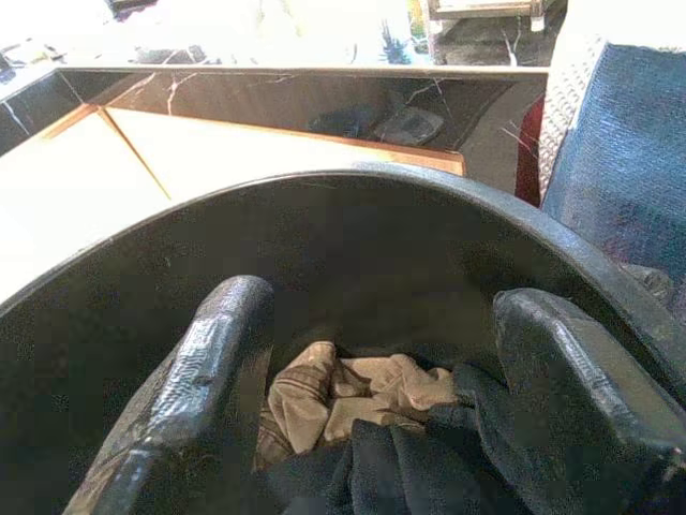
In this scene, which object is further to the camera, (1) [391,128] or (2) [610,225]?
(1) [391,128]

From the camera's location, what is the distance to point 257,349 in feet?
0.271

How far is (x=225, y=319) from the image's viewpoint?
7.5cm

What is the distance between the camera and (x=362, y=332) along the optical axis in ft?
0.928

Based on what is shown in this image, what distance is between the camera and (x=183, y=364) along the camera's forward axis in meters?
0.065

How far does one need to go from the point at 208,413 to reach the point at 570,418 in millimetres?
56

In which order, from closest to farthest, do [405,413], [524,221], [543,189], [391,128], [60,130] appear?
[524,221], [405,413], [543,189], [391,128], [60,130]

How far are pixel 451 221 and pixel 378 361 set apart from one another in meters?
0.147

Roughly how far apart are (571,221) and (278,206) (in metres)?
0.249

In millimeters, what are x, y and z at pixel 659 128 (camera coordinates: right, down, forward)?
(172, -72, 236)

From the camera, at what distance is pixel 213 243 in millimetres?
243

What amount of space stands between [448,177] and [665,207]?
0.565 ft

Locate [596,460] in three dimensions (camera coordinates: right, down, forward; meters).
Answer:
(0.037, 0.029, 0.063)

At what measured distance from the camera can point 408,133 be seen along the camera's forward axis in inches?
19.38

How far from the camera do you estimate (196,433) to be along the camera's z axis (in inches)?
2.28

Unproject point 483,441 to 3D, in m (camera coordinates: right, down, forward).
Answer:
(0.065, 0.086, 0.205)

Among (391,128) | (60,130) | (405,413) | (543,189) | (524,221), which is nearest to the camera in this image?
(524,221)

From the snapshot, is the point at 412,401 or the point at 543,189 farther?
the point at 543,189

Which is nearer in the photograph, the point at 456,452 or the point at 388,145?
the point at 456,452

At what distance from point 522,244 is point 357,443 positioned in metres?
0.134

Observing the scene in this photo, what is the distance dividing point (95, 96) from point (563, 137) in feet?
3.280

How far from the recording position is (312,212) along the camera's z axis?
22.3 centimetres

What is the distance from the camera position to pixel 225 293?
0.283ft
